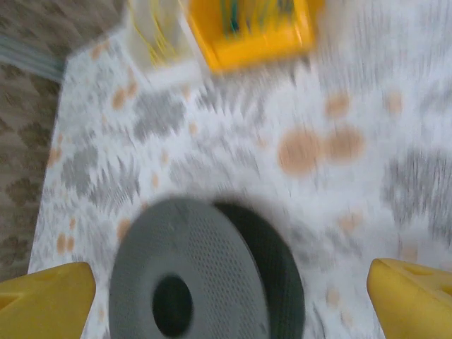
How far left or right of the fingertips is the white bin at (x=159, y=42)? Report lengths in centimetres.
9.4 to the left
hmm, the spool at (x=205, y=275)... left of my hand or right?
left
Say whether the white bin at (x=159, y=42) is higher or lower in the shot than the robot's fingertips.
higher
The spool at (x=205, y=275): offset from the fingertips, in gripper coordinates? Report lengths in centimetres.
1.9 to the left / 10.4 down / 9.9 forward
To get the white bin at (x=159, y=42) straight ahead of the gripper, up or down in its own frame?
up
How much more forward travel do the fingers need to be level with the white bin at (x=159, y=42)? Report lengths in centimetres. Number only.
35.2
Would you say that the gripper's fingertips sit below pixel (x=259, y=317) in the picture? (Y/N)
N
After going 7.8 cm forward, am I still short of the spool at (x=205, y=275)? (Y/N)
Y
